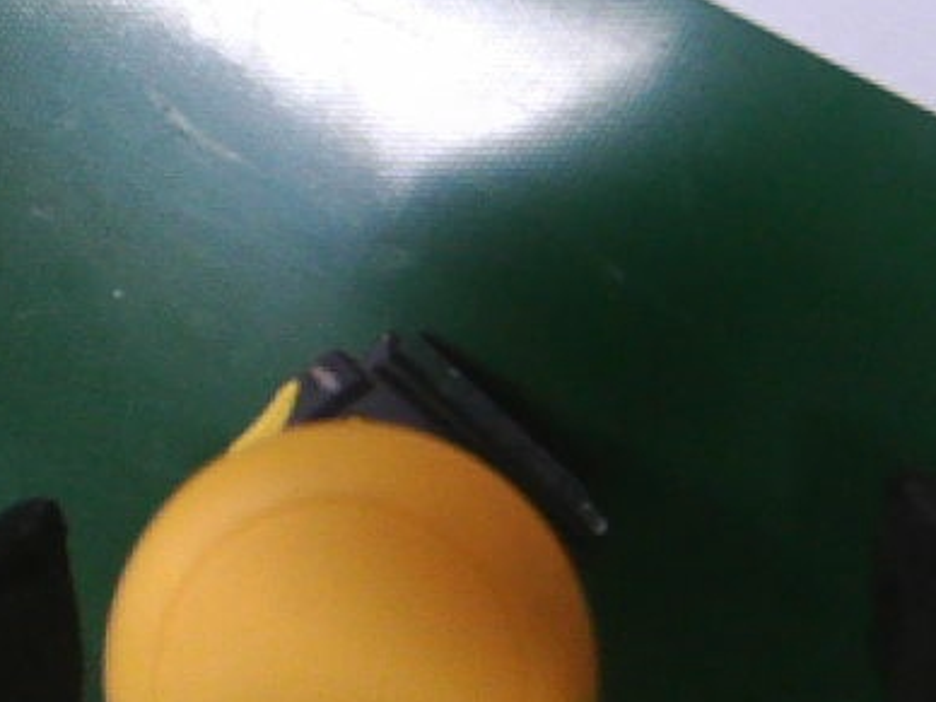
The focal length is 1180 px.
Input: tool tip to the yellow button @ <353, 669>, distance please
[centimetres] Number only.
Output: 2.9
